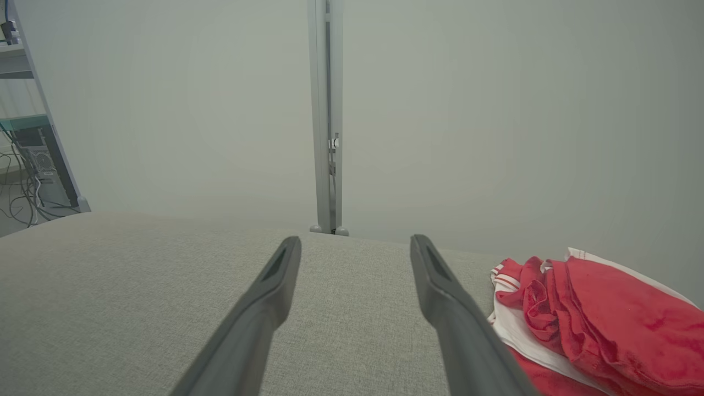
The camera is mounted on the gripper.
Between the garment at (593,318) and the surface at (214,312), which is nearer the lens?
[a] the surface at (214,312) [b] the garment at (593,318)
[b] the garment at (593,318)
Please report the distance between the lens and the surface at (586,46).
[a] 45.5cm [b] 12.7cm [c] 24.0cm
[a] 45.5cm
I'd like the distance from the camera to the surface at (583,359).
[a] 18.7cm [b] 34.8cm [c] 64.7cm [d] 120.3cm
[a] 18.7cm
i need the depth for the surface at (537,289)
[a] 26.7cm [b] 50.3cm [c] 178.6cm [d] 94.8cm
[a] 26.7cm
